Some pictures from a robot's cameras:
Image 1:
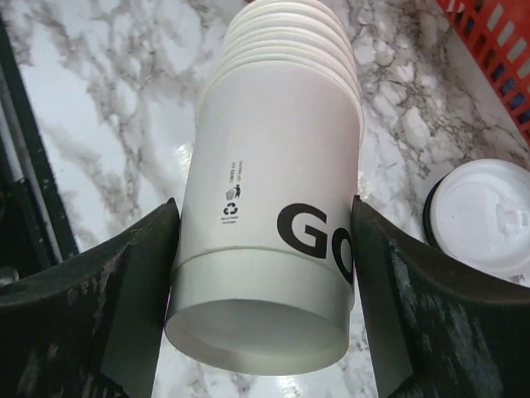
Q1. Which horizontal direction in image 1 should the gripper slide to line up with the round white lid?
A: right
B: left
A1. A

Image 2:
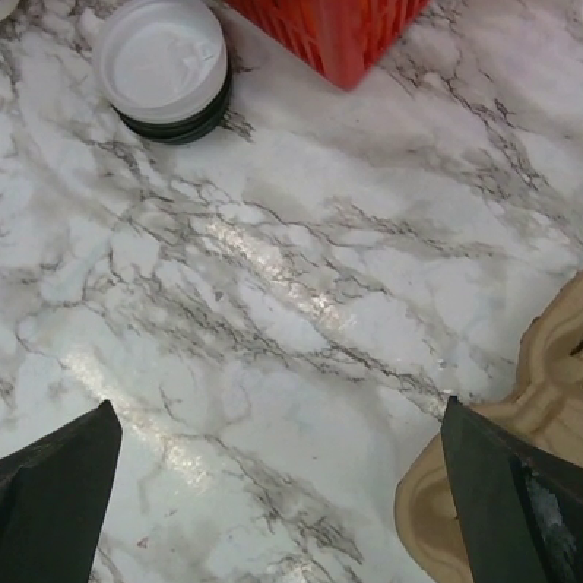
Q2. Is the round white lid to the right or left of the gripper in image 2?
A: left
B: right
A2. A

